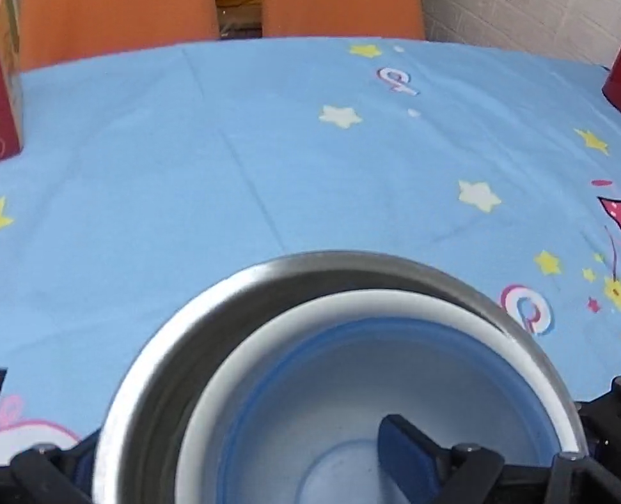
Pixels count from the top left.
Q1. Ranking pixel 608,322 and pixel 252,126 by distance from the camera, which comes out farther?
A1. pixel 252,126

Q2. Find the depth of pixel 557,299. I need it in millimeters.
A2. 294

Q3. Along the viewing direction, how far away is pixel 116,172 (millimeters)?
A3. 312

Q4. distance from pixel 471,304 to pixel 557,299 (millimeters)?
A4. 195

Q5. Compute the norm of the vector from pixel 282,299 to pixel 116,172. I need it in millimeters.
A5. 234

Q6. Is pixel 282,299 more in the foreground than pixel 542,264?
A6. Yep

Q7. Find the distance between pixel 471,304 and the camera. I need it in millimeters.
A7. 140

